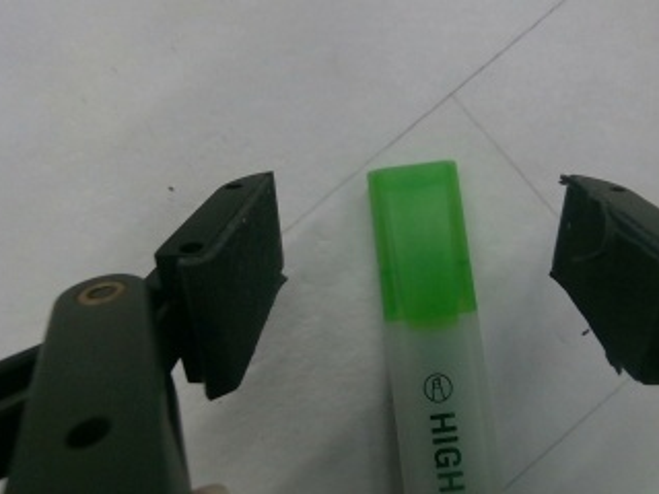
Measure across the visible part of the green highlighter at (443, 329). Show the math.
True size ≈ 2.5 cm
Endpoints: (385, 337), (479, 325)
Size in the image = sqrt((479 - 385)^2 + (337 - 325)^2) = 95 px
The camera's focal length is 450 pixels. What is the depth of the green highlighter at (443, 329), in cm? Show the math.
Distance = focal length * true size / size in the image = 450 * 2.5 / 95 = 11.8 cm
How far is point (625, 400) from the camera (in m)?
0.12
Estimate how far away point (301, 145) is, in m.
0.13
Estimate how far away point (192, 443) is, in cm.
12.6
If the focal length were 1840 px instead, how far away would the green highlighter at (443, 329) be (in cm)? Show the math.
Distance = focal length * true size / size in the image = 1840 * 2.5 / 95 = 48.4 cm
